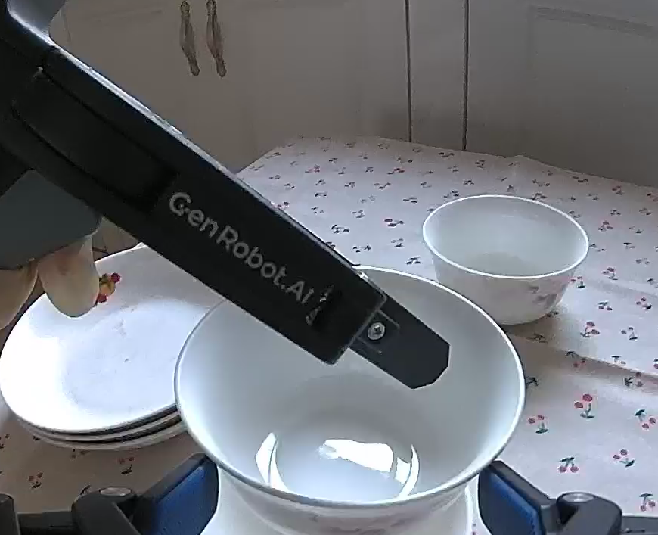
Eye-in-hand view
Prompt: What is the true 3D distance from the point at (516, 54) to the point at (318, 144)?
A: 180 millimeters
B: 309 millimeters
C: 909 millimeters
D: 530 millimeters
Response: B

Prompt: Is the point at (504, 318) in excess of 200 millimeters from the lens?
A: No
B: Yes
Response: B

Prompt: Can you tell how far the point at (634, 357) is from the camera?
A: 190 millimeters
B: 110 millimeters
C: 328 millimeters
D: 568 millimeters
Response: C

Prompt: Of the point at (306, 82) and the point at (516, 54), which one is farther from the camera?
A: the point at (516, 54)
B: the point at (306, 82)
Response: B

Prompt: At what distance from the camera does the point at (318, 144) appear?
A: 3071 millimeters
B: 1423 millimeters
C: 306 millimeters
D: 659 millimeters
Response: D

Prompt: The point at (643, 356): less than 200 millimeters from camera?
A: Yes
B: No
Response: B

